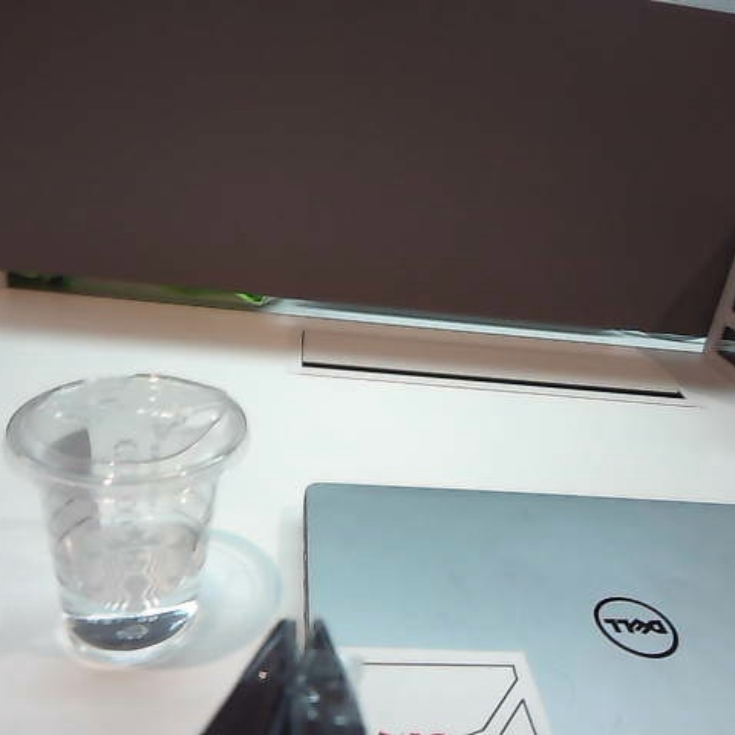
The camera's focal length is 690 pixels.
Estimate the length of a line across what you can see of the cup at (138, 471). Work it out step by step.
Real size ≈ 12.0 cm
Endpoints: (108, 378), (188, 625)
Size in the image = √((188 - 108)² + (625 - 378)²) = 260 px
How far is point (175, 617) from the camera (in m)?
0.32
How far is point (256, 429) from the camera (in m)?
0.52
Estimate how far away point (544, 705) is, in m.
0.29
